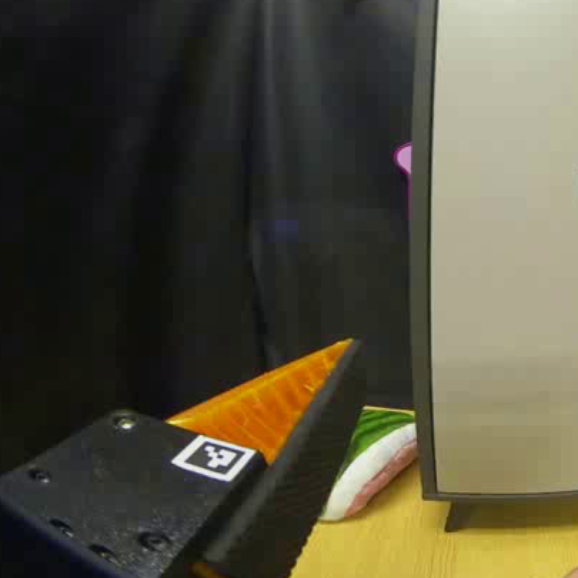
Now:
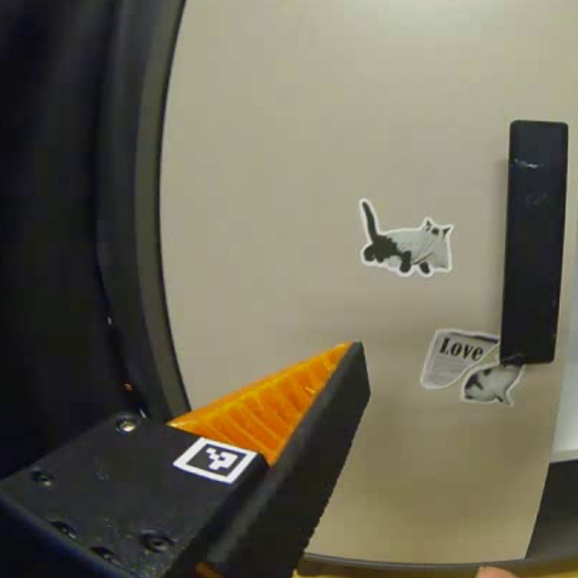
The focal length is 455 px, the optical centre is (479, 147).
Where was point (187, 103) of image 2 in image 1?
[450, 106]
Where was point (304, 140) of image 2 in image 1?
[541, 130]
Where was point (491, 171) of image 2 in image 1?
out of view
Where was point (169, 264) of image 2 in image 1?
[435, 223]
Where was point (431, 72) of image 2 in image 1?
out of view
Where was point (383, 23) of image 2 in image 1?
out of view
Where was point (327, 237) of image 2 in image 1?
[559, 194]
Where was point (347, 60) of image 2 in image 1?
[564, 76]
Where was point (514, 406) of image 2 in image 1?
out of view
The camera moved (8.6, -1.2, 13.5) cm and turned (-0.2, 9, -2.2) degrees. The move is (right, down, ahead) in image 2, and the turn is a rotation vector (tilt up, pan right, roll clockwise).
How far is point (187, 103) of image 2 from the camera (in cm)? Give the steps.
Match in image 1: (450, 106)
Lens distortion: too large to triangulate
Depth ≈ 21.9 cm
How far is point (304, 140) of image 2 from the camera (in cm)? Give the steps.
Match in image 1: (541, 130)
Lens distortion: too large to triangulate
Depth ≈ 23.0 cm
